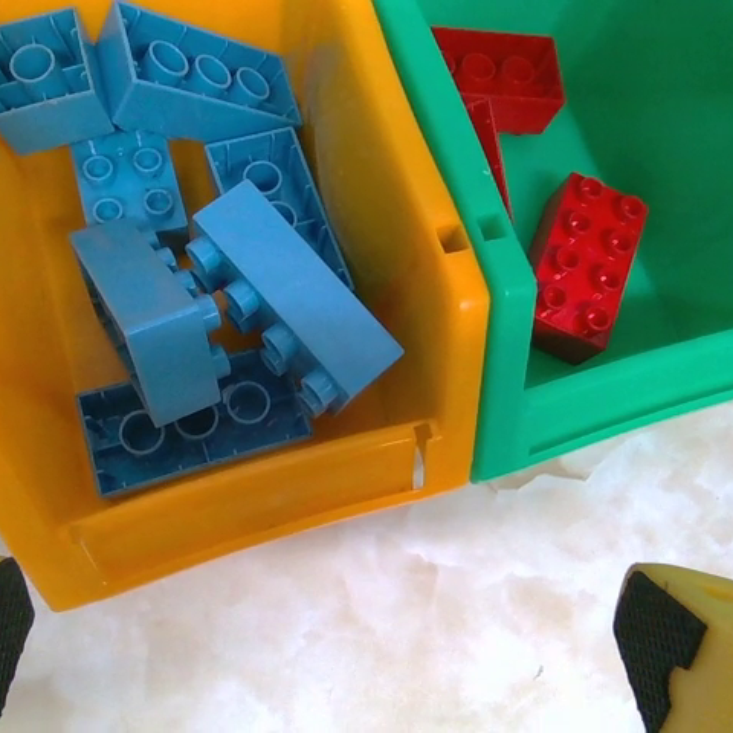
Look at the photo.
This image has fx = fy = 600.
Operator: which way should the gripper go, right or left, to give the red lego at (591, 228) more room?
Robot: left
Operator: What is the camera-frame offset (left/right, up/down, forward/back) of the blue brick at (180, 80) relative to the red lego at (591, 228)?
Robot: left: 14 cm, up: 4 cm and back: 3 cm
